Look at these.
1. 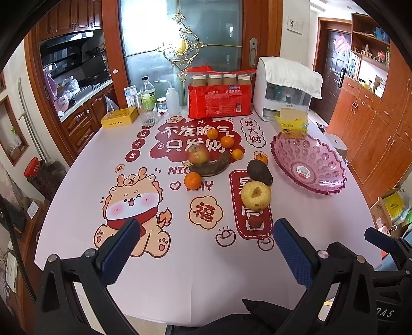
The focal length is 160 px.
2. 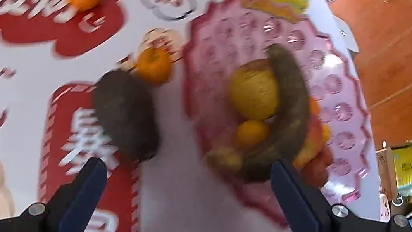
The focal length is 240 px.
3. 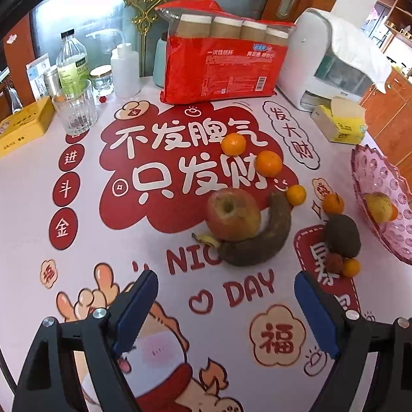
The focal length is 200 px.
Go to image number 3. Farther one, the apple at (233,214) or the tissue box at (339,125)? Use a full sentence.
As for the apple at (233,214) and the tissue box at (339,125), the farther away is the tissue box.

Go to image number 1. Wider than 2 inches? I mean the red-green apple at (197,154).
yep

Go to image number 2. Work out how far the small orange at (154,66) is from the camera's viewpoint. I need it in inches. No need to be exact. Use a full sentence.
The z-distance from the camera to the small orange at (154,66) is 9 inches.

